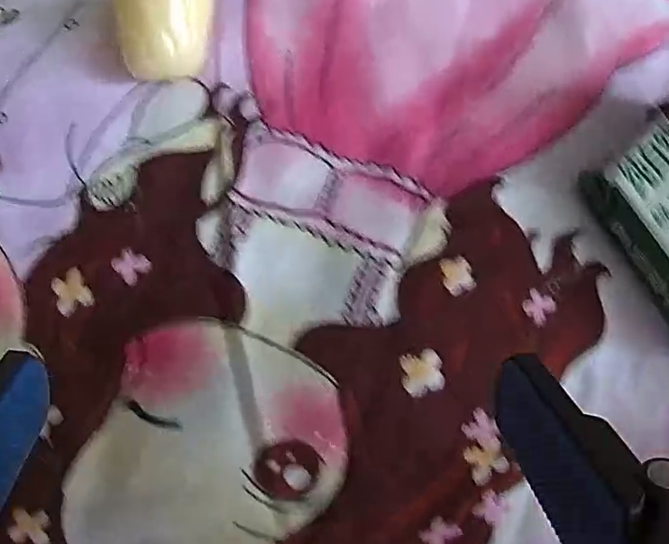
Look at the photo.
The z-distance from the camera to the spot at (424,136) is 18 centimeters.
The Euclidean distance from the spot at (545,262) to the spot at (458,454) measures 7 centimeters.
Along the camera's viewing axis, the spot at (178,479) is 15 centimeters out.
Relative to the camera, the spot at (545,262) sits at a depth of 17 centimeters.
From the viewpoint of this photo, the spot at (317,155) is 17 centimeters away.
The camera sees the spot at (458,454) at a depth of 15 centimeters.
